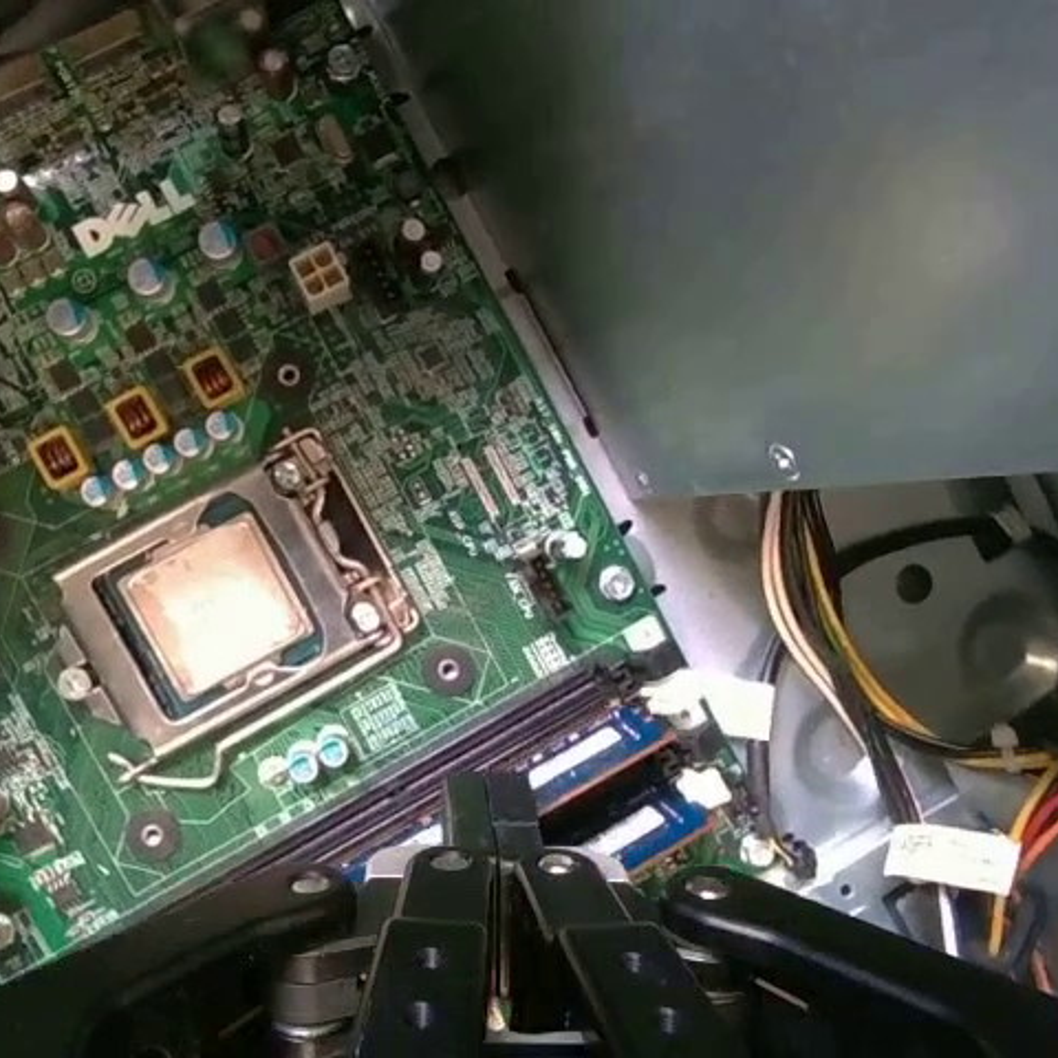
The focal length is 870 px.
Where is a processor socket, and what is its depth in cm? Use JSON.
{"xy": [258, 596], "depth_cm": 18.9}
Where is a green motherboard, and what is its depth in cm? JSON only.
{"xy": [164, 452], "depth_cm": 18.4}
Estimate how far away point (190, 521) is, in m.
0.188
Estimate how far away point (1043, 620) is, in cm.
22.3
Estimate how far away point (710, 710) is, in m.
0.205
